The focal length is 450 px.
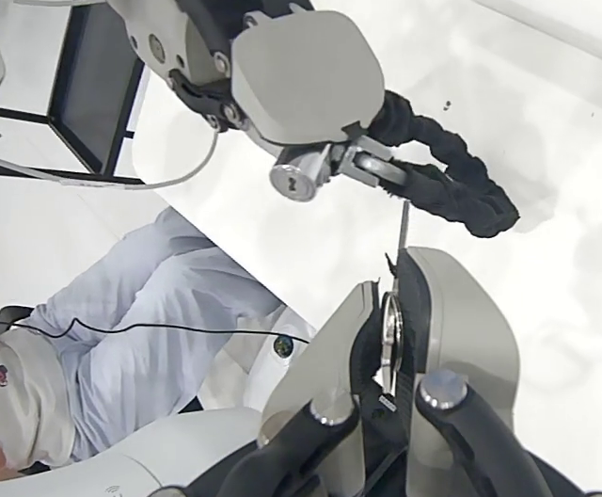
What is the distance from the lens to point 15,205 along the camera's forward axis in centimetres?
242.8

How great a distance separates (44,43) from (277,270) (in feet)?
7.081

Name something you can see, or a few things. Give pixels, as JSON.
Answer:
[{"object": "key", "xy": [403, 232]}]

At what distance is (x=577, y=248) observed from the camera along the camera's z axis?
354 mm

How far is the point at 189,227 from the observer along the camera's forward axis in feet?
3.101

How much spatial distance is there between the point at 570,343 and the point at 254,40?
0.354 m

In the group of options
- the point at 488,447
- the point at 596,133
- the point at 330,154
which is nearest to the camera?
the point at 488,447

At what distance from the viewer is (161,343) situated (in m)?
0.906

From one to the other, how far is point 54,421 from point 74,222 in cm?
130.0

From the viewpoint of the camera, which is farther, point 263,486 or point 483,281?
point 483,281

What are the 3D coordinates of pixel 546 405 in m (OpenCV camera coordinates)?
(0.222, 0.146, 0.371)

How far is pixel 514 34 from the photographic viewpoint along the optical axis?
1.274ft

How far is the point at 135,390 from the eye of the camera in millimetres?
921

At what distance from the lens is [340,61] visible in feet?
0.564

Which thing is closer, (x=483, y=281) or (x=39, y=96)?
(x=483, y=281)

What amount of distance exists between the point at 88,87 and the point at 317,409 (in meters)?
1.331

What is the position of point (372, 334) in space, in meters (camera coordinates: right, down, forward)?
(0.017, 0.021, 0.108)

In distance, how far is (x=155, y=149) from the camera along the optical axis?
0.732m
